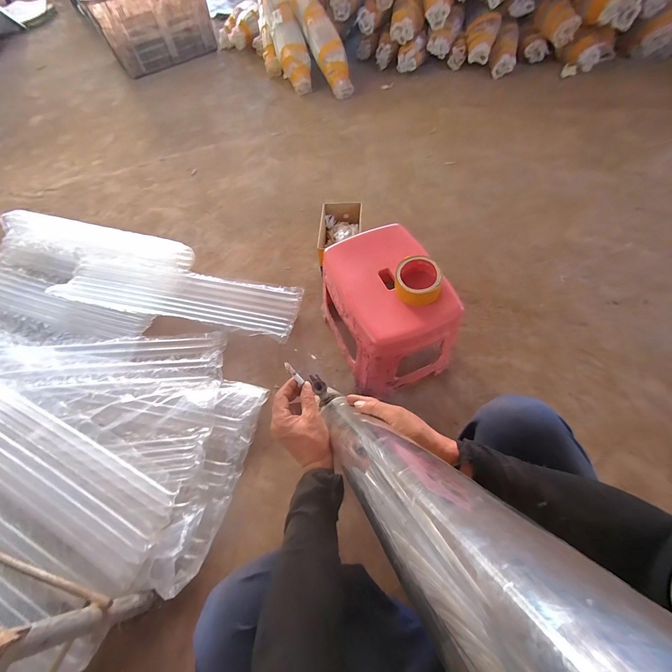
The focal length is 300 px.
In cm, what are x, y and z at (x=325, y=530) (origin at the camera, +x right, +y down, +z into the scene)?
(-1.2, 22.0, 34.3)

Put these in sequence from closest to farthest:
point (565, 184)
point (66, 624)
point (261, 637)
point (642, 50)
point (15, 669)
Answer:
point (261, 637) → point (66, 624) → point (15, 669) → point (565, 184) → point (642, 50)

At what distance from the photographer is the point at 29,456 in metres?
0.705

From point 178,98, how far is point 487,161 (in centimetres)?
181.4

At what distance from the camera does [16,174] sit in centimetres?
158.4

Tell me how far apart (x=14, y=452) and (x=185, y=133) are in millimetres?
1624

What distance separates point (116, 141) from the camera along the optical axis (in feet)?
5.432

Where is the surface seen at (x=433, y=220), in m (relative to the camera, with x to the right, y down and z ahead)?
(0.348, -0.413, 1.086)

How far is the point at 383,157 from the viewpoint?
4.592 feet

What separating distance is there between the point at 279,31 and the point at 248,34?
0.435m

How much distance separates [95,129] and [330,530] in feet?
7.809

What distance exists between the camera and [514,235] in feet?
3.430

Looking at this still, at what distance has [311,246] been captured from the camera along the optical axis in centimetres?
109.4

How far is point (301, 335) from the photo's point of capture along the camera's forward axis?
905mm

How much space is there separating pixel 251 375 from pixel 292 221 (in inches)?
25.27

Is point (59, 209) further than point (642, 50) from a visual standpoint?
No

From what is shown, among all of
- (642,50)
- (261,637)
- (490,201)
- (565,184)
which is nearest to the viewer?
(261,637)

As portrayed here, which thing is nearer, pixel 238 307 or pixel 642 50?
pixel 238 307

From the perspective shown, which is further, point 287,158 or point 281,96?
point 281,96

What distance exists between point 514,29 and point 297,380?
2.247 m

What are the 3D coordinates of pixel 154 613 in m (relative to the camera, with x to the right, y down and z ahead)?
(-0.350, 0.535, 0.587)

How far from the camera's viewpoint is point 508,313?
91.2 centimetres

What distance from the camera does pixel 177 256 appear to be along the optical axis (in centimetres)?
102.8
